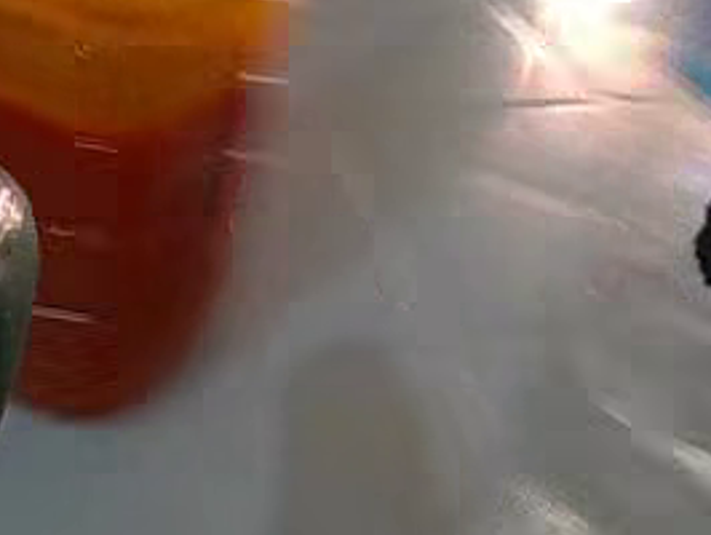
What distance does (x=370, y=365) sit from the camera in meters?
0.21

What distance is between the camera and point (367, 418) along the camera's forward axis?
7.93 inches

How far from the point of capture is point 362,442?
0.641 ft

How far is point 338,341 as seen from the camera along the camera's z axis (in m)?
0.22

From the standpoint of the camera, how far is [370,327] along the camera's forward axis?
0.23 m

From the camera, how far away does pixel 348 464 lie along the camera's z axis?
7.49 inches
